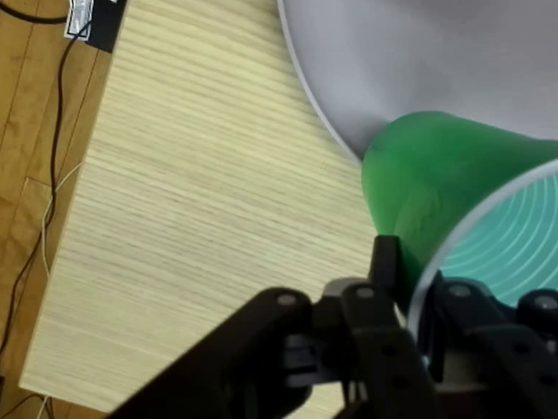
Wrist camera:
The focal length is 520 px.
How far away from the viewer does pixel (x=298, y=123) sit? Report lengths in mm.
276 mm, roughly.
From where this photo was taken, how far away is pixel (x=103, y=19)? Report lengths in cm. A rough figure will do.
I'd say 87 cm.
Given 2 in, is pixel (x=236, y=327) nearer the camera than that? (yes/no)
no
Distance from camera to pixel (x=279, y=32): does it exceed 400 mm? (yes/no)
no
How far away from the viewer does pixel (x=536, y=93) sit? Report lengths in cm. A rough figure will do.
The depth is 27 cm.
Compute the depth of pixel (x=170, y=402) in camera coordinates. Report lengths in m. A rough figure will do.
Somewhere near 0.09 m.
